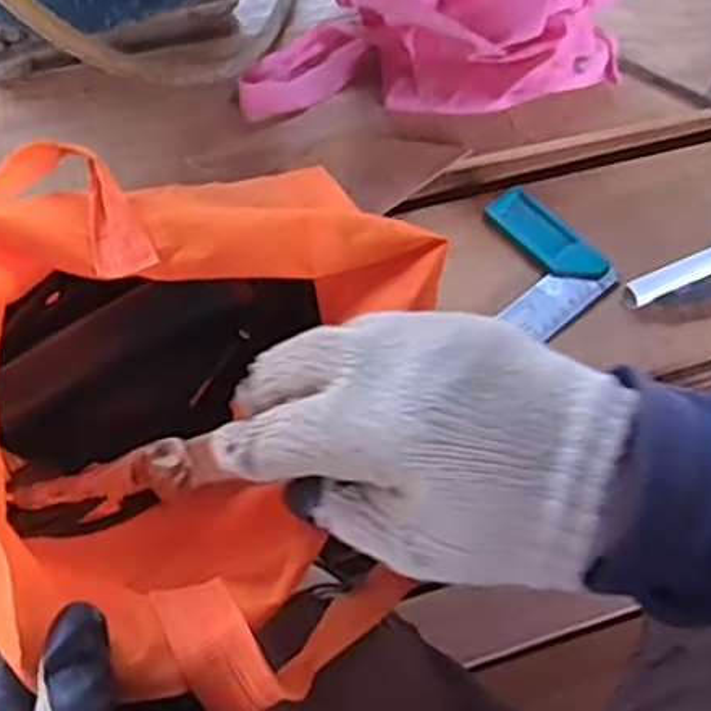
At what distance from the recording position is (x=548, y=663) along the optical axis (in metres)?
0.75

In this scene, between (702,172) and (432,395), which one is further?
(702,172)

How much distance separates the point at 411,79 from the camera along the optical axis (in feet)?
2.39

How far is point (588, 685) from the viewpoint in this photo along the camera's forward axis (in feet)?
2.43

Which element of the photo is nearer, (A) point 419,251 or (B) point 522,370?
(B) point 522,370

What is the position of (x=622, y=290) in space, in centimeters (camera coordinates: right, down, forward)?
(20.2, -5.0, 67.5)

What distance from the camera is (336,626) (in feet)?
1.49

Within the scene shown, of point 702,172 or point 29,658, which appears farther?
point 702,172

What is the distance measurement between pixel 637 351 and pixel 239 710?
420 mm

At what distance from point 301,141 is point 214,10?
0.17 m

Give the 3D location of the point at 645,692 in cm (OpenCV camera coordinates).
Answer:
(16.4, 18.8, 51.9)

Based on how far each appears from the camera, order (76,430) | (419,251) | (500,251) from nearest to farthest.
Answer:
(419,251) → (76,430) → (500,251)

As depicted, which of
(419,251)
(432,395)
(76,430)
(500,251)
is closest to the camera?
(432,395)

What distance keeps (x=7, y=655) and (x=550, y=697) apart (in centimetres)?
53.5

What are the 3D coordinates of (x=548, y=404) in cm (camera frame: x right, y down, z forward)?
(6.8, 1.7, 31.6)

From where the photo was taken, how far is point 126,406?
19.89 inches

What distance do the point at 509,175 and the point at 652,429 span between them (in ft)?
1.53

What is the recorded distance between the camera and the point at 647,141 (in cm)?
76.7

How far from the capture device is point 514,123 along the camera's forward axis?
752 millimetres

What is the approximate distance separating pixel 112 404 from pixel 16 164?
141 mm

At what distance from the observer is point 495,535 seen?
1.016 feet

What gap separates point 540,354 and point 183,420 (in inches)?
9.57

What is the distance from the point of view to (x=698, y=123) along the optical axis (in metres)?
0.77
